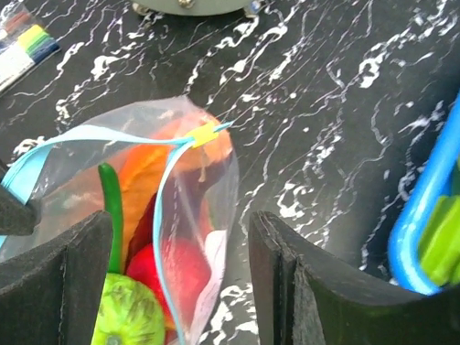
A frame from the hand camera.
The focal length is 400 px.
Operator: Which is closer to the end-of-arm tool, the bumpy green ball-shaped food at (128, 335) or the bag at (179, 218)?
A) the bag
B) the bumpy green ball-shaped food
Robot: A
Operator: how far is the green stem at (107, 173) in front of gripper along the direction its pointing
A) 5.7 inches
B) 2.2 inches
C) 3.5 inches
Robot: B
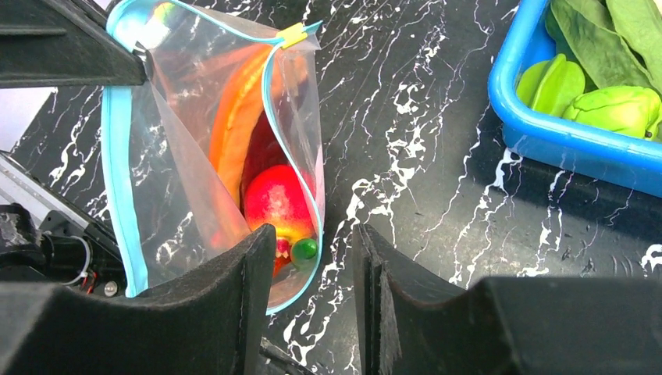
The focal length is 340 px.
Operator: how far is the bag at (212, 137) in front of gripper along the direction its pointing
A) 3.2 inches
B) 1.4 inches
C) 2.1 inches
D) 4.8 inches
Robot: D
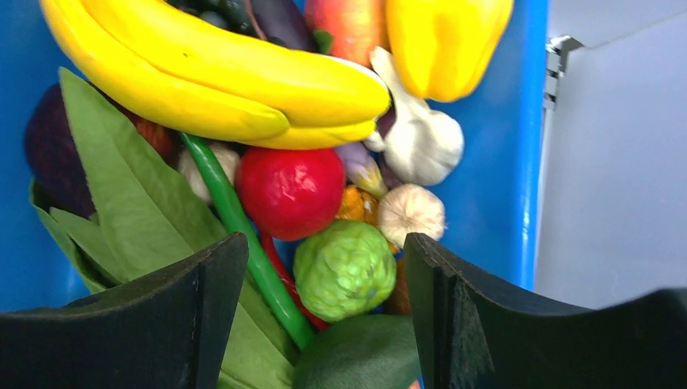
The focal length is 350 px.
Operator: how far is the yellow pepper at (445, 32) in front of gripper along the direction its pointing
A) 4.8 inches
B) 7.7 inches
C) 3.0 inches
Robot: A
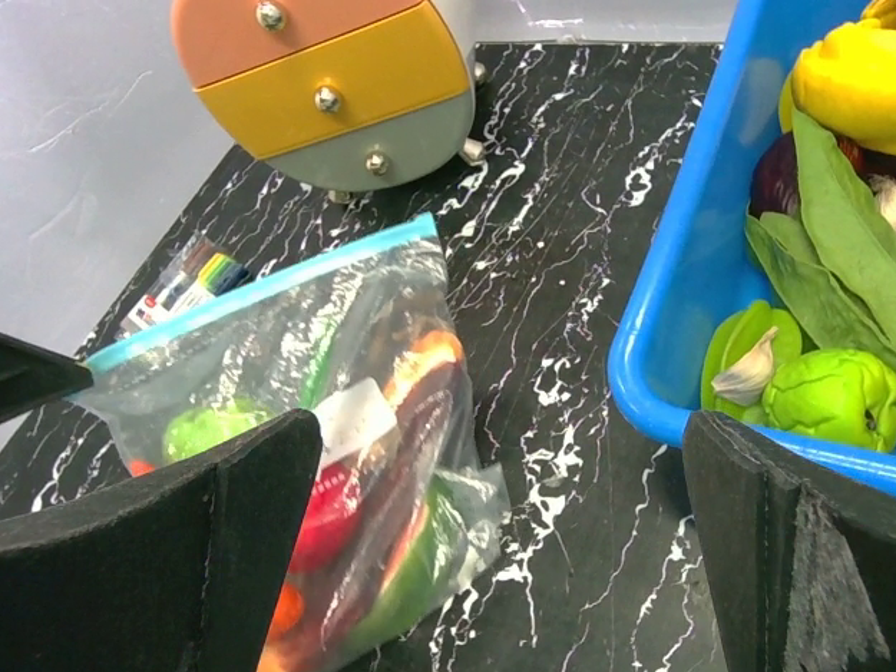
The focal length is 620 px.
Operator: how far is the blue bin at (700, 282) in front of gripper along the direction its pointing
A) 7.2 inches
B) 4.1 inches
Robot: A
